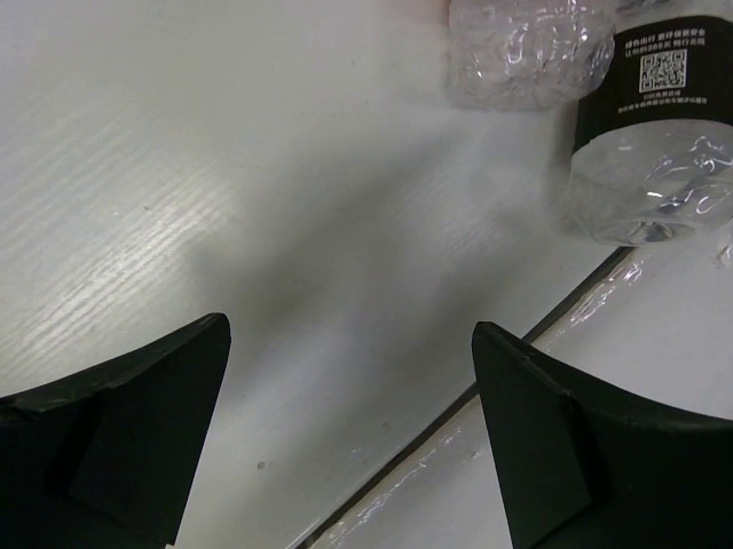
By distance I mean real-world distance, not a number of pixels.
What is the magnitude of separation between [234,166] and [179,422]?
11.4cm

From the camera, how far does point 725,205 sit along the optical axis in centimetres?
16.6

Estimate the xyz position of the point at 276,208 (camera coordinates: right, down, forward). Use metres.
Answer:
(-0.039, -0.031, 0.197)

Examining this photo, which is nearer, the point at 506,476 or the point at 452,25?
the point at 506,476

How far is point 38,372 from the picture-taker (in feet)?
0.603

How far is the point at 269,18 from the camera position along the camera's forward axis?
0.611ft

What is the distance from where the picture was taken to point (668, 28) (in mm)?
170

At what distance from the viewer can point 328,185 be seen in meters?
0.200

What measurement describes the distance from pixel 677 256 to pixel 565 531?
220 millimetres

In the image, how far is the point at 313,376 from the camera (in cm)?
21.0

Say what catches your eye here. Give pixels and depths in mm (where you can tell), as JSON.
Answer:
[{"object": "black-labelled bottle", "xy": [659, 113], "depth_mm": 165}, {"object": "white table", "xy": [285, 170], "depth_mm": 196}, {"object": "clear crinkled bottle", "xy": [528, 52]}]

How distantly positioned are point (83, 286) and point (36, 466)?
0.453ft

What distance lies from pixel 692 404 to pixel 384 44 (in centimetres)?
26.4

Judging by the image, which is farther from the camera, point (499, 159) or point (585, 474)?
point (499, 159)

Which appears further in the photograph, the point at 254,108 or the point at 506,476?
the point at 254,108

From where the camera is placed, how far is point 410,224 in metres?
0.211

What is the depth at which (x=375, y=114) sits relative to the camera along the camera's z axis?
0.201m

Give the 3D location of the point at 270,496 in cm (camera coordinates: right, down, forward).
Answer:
(-4.6, 10.4, 21.3)
